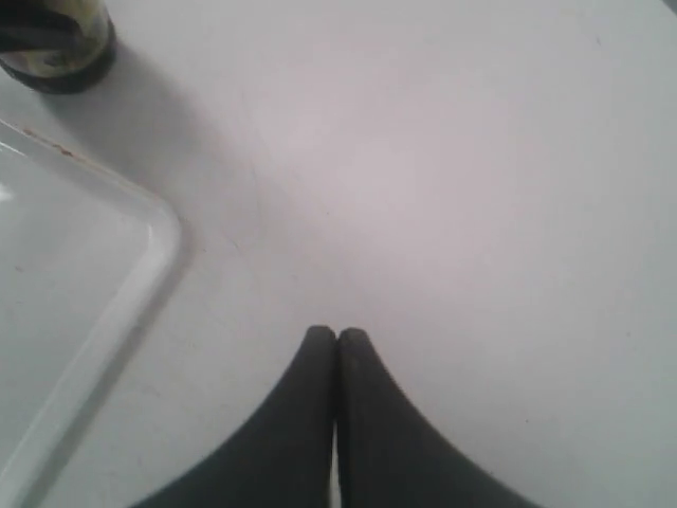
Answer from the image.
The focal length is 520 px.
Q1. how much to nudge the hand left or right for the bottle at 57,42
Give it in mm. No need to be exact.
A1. 121 mm to the left

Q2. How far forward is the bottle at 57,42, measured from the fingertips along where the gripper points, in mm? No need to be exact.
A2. 146 mm

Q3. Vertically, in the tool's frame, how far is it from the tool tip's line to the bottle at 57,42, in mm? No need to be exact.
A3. 69 mm up

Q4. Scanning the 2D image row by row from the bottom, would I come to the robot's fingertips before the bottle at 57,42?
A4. yes

